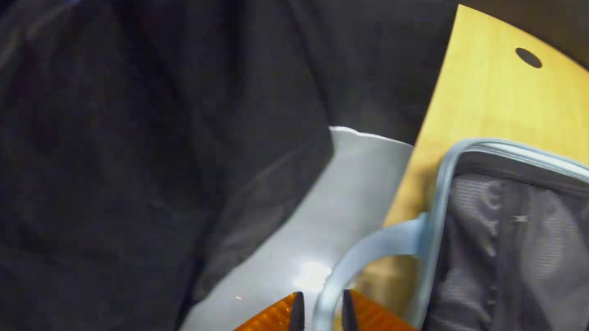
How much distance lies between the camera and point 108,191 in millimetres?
378

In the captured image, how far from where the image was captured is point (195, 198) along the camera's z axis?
1.946 ft

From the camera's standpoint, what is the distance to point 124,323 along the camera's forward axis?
46.6 cm

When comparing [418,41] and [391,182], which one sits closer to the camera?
[418,41]

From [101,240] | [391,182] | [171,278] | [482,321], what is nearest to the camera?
[482,321]

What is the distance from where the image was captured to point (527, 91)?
26.9 cm

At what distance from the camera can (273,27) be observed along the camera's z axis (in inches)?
20.60

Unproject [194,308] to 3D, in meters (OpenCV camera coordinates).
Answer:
(-0.403, 0.600, 0.820)

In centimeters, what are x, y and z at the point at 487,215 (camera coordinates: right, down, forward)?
(16.0, 4.3, 17.2)

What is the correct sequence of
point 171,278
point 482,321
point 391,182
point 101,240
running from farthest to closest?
point 391,182 > point 171,278 > point 101,240 > point 482,321

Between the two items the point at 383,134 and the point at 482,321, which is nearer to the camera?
the point at 482,321

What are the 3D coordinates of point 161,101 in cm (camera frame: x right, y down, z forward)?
(-23.4, -13.1, 41.1)

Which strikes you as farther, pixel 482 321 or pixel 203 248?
pixel 203 248

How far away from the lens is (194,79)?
449 millimetres

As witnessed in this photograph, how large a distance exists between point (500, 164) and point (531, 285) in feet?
0.406

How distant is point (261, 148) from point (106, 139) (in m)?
0.417

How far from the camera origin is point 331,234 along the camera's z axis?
0.893m

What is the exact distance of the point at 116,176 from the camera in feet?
1.264

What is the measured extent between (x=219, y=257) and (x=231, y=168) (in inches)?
14.18

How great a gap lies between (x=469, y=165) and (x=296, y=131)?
2.035ft

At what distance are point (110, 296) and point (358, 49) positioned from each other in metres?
0.907

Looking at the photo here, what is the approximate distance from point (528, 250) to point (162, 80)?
546mm

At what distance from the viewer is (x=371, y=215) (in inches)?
35.14
